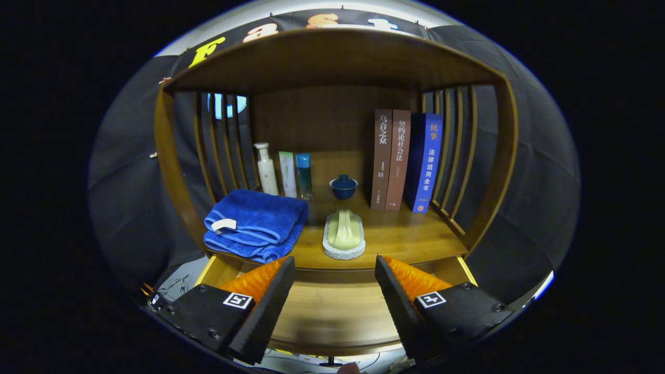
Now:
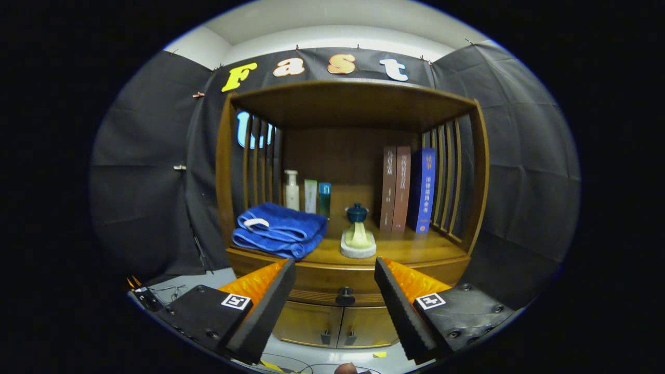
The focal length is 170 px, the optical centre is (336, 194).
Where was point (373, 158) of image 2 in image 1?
[362, 119]
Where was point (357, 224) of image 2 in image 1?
[342, 213]
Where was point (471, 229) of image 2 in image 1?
[481, 223]
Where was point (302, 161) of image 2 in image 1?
[275, 128]
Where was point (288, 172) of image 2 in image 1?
[257, 146]
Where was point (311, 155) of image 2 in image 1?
[285, 120]
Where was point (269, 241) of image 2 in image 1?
[240, 246]
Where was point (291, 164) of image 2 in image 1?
[263, 132]
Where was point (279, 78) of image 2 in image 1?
[250, 42]
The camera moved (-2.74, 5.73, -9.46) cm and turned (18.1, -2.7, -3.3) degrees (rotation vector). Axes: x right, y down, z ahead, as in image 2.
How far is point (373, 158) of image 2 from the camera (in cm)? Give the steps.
Match in image 1: (362, 119)
Lens distortion: too large to triangulate
Depth ≈ 60.3 cm
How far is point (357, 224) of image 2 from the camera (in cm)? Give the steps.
Match in image 1: (342, 213)
Lens distortion: small
Corrected for the turn = (342, 213) rotated by (-18.1, 2.7, 3.3) degrees = (348, 272)
Disparity in y = 272 - 224 = 48 px
Pixels from centre = 272 - 194 = 78 px
Depth = (focal length · move down - pixels from centre · move ahead) / disparity = (170 · 5.73 - 78 · (-9.46)) / 48 = (974.1 - (-737.88)) / 48 = 1711.98 / 48 = 35.7 cm
